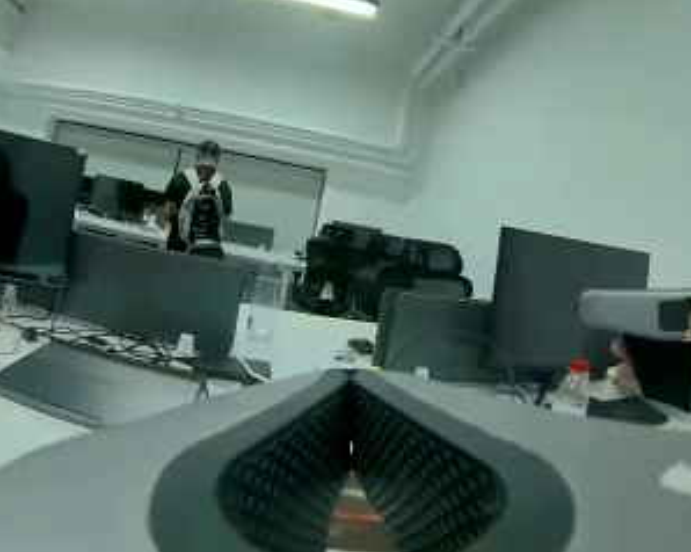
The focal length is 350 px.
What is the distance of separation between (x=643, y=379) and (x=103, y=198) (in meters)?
4.676

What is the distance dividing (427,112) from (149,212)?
11.122 feet

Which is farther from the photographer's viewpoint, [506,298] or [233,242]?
[233,242]

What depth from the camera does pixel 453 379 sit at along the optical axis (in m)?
0.981

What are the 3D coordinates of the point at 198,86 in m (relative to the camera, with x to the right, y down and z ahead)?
(-1.709, -2.096, 3.409)

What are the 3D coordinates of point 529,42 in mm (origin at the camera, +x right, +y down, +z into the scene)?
(1344, -1604, 1953)

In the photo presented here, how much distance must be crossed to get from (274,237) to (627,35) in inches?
147.71

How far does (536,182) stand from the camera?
1.914m

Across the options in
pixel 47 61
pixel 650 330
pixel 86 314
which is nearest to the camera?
pixel 650 330

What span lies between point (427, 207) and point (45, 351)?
3370 millimetres

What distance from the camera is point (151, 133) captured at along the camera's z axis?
369.5cm

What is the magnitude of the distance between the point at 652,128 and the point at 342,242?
7.928ft

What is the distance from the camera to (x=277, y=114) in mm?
3591

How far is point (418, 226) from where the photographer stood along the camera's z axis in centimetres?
367.4

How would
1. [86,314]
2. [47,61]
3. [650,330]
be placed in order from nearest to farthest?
[650,330]
[86,314]
[47,61]

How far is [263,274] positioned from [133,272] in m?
0.379

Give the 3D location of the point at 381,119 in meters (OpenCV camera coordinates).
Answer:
(0.422, -1.794, 3.734)

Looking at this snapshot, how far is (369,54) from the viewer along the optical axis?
3.573 meters

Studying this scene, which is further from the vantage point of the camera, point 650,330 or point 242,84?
point 242,84

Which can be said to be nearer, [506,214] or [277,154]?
[506,214]

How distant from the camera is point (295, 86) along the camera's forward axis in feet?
11.632

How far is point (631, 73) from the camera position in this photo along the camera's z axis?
1.186 meters

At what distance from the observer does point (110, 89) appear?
2.962m
